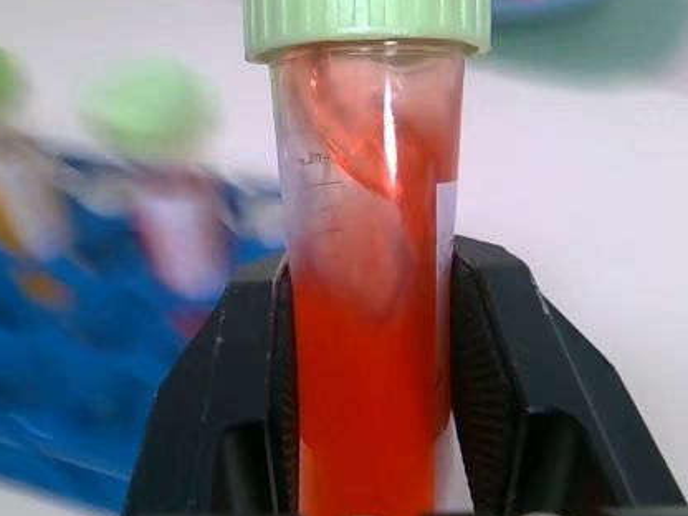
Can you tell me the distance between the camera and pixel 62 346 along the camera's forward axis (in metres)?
0.218

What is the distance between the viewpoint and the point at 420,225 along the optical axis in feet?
0.280

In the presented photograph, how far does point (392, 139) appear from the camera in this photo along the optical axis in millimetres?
83

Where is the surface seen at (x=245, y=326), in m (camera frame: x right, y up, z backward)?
(-0.012, -0.008, -0.079)

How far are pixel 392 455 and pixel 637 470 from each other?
0.114 feet

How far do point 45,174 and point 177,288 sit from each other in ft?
0.201

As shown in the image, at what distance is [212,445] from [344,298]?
0.096 feet

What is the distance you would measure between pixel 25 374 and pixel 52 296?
32 millimetres

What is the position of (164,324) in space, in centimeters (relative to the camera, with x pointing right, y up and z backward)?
(-6.2, -2.3, -22.4)

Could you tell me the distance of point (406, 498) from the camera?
0.091 meters

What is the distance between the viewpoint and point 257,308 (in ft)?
0.270

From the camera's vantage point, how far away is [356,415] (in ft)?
0.291

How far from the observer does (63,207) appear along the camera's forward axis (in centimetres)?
26.1

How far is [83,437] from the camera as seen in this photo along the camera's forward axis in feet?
0.644

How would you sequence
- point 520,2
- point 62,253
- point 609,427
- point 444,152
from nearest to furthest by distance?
point 609,427 < point 444,152 < point 62,253 < point 520,2

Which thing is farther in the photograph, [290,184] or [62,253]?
[62,253]

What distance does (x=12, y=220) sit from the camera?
224 millimetres

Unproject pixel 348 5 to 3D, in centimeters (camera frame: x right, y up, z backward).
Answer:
(0.0, 3.0, -7.8)

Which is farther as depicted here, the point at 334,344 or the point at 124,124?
the point at 124,124

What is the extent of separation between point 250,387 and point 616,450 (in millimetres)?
37

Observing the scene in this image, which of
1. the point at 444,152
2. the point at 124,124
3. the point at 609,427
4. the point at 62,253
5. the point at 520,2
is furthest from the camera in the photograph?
the point at 520,2

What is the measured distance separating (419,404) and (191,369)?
0.034 meters

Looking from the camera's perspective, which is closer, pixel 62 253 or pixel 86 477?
pixel 86 477
